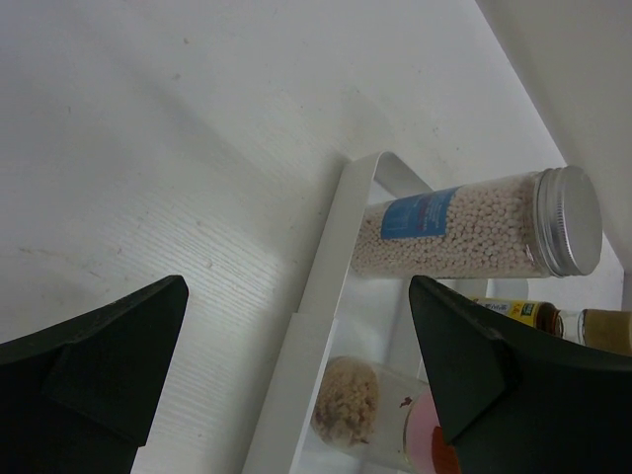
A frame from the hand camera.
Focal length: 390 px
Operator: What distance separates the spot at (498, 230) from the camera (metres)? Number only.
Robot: 0.201
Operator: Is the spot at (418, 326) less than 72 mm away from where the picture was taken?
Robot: no
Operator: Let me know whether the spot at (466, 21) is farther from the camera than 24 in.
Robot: no
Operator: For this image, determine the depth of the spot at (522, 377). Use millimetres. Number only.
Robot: 72
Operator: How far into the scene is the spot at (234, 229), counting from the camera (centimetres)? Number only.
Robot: 24.0
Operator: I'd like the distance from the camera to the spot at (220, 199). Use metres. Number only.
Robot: 0.235
